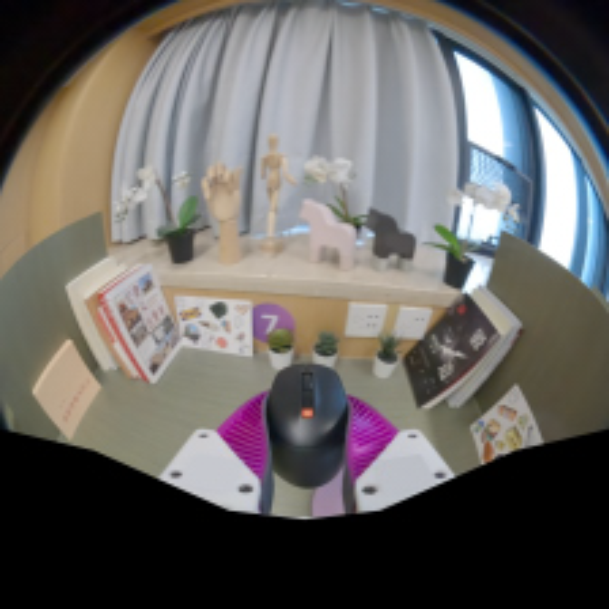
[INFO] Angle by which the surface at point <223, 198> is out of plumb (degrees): 7 deg
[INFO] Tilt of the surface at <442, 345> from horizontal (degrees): 63 deg
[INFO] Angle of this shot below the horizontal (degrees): 30 deg
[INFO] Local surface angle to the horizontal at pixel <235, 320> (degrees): 80 deg
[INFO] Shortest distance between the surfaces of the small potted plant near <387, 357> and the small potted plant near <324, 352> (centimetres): 9.0 cm
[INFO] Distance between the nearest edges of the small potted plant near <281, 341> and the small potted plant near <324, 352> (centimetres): 4.8 cm
